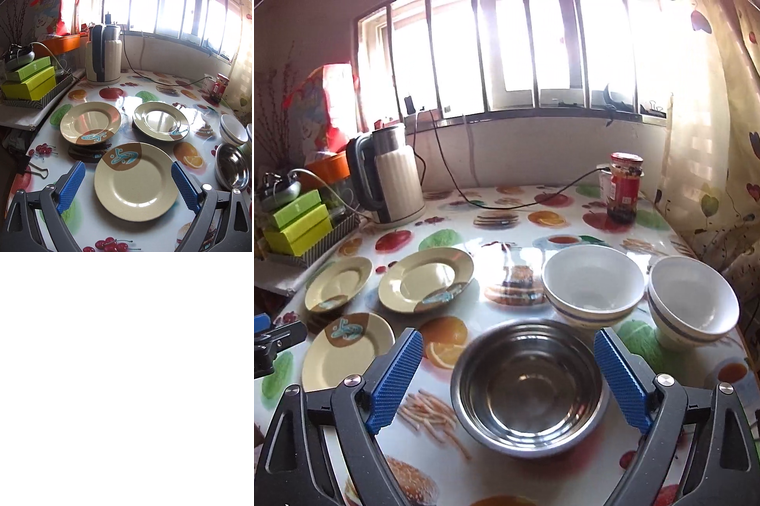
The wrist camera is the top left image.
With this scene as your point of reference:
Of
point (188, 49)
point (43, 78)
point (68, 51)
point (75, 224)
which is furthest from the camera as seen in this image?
point (188, 49)

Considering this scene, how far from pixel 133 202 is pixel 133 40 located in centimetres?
67.8

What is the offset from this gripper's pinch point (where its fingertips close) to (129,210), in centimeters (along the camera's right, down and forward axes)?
(0.4, 9.1, 2.0)

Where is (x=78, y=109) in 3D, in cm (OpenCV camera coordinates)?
(-13.0, -4.5, 30.2)

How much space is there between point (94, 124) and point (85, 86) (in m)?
0.24

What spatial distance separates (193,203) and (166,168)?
0.506 feet

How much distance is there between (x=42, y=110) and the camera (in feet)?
1.06

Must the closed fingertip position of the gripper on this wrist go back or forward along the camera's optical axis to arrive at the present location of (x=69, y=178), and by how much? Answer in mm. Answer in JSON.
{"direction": "back", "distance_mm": 52}

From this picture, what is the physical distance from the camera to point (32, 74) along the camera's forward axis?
29.9 cm

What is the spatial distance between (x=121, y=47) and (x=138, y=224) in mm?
518

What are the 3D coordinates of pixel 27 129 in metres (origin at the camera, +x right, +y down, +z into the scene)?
(-0.309, 0.008, 0.277)

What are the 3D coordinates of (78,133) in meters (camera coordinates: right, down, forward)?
(-0.108, 0.017, 0.250)

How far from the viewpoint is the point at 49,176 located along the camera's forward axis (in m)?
0.18

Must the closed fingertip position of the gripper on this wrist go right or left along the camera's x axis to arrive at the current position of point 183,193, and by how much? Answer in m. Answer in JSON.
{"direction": "right", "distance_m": 0.044}

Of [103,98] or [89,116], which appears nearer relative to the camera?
[89,116]

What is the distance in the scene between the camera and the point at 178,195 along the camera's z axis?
174 millimetres

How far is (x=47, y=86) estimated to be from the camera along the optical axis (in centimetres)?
36.6

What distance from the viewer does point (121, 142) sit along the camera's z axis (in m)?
0.26

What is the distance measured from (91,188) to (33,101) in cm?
34.0

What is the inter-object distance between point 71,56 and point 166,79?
0.51 m

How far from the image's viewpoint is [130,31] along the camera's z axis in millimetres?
481

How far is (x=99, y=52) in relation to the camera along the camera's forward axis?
0.30 m

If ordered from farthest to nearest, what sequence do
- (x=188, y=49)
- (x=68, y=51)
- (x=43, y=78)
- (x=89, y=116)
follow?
1. (x=188, y=49)
2. (x=68, y=51)
3. (x=43, y=78)
4. (x=89, y=116)

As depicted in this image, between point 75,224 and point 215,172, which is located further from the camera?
point 215,172

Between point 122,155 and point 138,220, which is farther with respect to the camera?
point 122,155

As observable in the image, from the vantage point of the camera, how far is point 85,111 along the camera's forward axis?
0.30 m

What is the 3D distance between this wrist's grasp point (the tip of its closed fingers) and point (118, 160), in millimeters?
91
